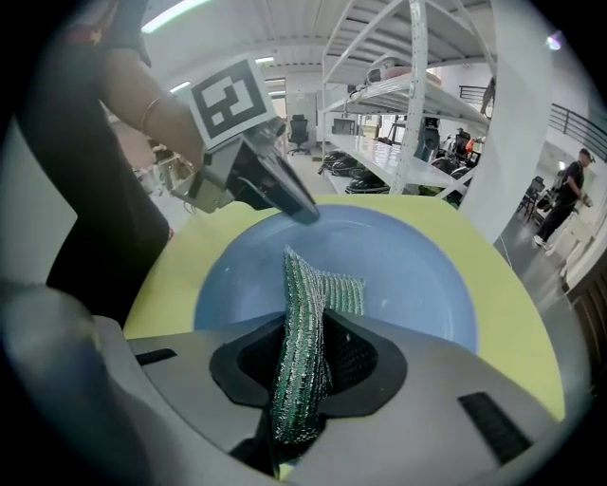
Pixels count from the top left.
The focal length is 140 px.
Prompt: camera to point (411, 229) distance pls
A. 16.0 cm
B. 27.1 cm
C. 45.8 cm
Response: A

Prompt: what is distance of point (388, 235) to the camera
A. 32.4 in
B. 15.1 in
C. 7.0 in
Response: C

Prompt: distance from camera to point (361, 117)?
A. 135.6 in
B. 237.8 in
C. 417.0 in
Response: A

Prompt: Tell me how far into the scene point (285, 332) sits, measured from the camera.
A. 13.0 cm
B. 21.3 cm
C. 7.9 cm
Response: C

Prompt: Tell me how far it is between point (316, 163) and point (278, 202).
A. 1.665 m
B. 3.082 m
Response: B

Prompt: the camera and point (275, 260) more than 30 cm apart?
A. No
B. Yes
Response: A

